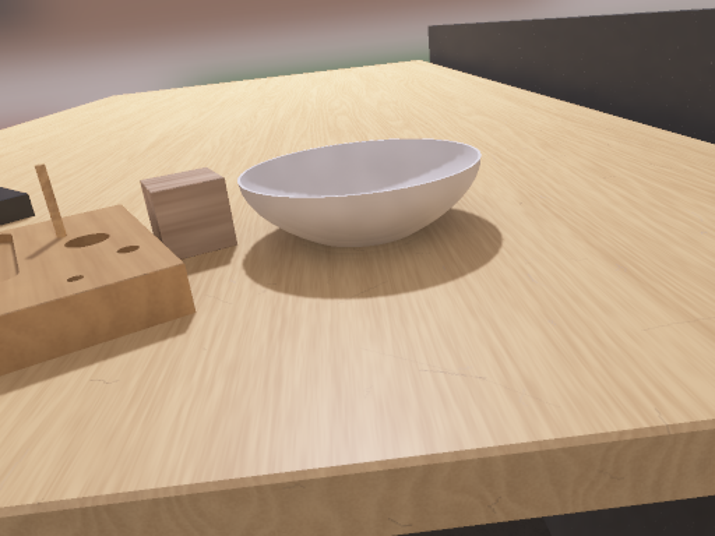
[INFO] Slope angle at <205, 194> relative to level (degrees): 90
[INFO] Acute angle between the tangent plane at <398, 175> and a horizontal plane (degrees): 45
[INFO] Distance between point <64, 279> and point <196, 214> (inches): 3.9
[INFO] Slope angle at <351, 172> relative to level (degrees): 49
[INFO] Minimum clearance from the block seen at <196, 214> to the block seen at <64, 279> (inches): 0.3
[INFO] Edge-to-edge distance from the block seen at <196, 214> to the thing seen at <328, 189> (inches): 0.3
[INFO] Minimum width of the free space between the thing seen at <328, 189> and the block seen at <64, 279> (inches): 2.1
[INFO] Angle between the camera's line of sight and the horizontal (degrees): 22
